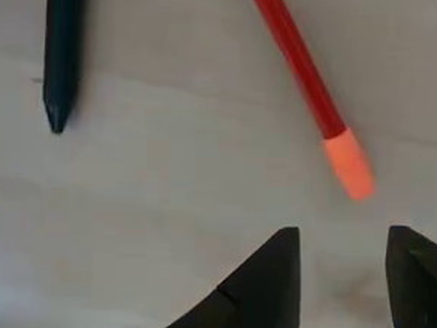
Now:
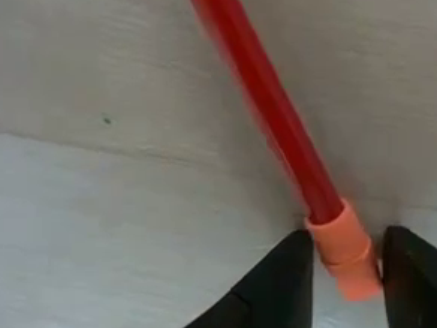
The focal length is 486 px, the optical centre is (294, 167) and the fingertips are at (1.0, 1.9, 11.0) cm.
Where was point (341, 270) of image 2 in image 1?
[345, 172]
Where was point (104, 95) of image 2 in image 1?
[197, 57]
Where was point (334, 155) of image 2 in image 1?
[341, 97]
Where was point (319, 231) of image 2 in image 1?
[328, 144]
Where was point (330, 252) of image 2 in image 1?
[336, 159]
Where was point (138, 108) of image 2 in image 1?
[218, 66]
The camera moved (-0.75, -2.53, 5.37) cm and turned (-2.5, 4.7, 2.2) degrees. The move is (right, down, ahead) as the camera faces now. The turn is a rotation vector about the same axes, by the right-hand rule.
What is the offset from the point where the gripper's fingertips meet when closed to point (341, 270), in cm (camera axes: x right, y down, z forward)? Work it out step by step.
Match in image 1: (345, 172)
Lens distortion: small
Corrected for the turn = (345, 172) rotated by (2.5, -4.7, -2.2) degrees = (305, 150)
Shift in y = 150 − 270 = -120 px
Pixels from centre = 150 − 167 = -17 px
Depth = (focal length × move down − pixels from centre × move ahead) ÷ shift = (486 × (-2.53) − (-17) × 5.37) ÷ (-120) = (-1229.58 − (-91.29)) ÷ (-120) = -1138.29 ÷ (-120) = 9.5 cm
Right of the camera = (x − centre x) × depth ÷ focal length = (341 − 294) × 9.5 ÷ 486 = 0.9 cm
Down from the camera = (y − centre y) × depth ÷ focal length = (270 − 167) × 9.5 ÷ 486 = 2.0 cm
Offset = (right, down, depth) − fingertips = (0.9, 2.0, 9.5) − (1.0, 1.9, 11.0) = (-0.1, 0.1, -1.5) cm
Would closing now pinch that exact spot? yes
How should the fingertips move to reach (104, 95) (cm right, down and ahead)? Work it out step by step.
Match in image 1: (197, 57)
Lens distortion: small
Corrected for the turn = (197, 57) rotated by (2.5, -4.7, -2.2) degrees = (149, 37)
Shift in y = 37 − 95 = -58 px
Pixels from centre = 37 − 167 = -130 px
Depth = (focal length × move down − pixels from centre × move ahead) ÷ shift = (486 × (-2.53) − (-130) × 5.37) ÷ (-58) = (-1229.58 − (-698.1)) ÷ (-58) = -531.48 ÷ (-58) = 9.2 cm
Right of the camera = (x − centre x) × depth ÷ focal length = (104 − 294) × 9.2 ÷ 486 = -3.6 cm
Down from the camera = (y − centre y) × depth ÷ focal length = (95 − 167) × 9.2 ÷ 486 = -1.4 cm
Offset = (right, down, depth) − fingertips = (-3.6, -1.4, 9.2) − (1.0, 1.9, 11.0) = (-4.6, -3.3, -1.8) cm
Would closing now pinch that exact spot? no
